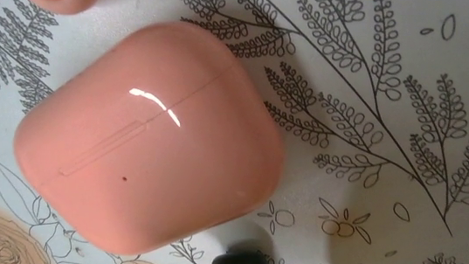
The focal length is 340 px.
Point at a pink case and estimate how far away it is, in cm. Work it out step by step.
Pixel: (156, 148)
Endpoints: (91, 66), (212, 226)
Size in the image = √((212 - 91)² + (226 - 66)²) = 201 px
Real size ≈ 4.1 cm
Distance = focal length × real size / size in the image = 340 × 4.1 / 201 = 6.9 cm
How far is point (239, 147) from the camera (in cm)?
6.6
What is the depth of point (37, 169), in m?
0.074
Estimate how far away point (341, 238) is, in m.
0.095
